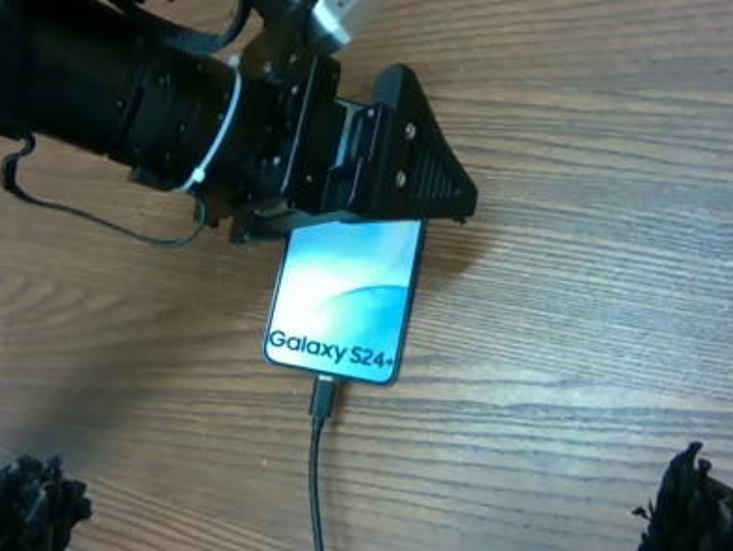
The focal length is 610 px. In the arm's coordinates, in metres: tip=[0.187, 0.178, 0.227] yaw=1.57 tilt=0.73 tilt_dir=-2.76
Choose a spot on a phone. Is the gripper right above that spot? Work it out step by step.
Phone: at (352, 263)
Going straight down, the gripper lands at: (512, 444)
Offset right in the picture ≈ -0.083 m
Offset up in the picture ≈ 0.100 m
Picture right, in the arm's axes = (cos(yaw), sin(yaw)) = (cos(1.57), sin(1.57)) = (0.001, 1.000)
Picture up, in the arm's axes = (-sin(yaw), cos(yaw)) = (-1.000, 0.001)
Move = offset right · picture right + offset up · picture up = -0.083 · (0.001, 1.000) + 0.100 · (-1.000, 0.001) = (-0.100, -0.083) m
Target = tip + move = (0.187, 0.178) + (-0.100, -0.083) = (0.087, 0.095) m
Distance to move = √((-0.100)² + (-0.083)²) = 0.130 m
Lined up (within 0.02 m)? 0.130 ≥ 0.02, so no
